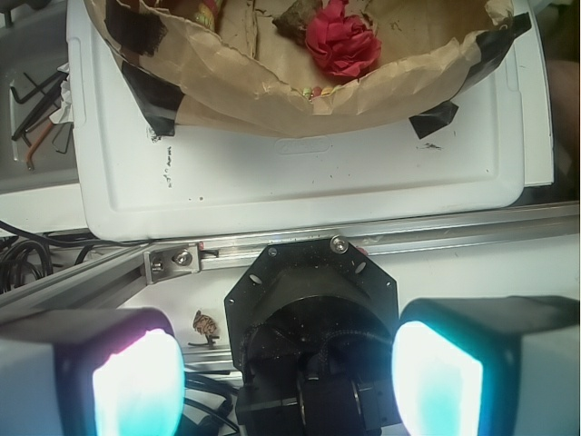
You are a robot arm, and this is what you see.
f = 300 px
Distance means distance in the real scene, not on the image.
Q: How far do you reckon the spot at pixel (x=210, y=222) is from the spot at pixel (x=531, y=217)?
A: Approx. 313mm
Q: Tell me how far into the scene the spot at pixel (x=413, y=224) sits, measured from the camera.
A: Approx. 278mm
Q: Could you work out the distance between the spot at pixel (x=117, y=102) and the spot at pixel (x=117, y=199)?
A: Approx. 92mm
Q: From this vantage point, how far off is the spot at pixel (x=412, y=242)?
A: Approx. 278mm
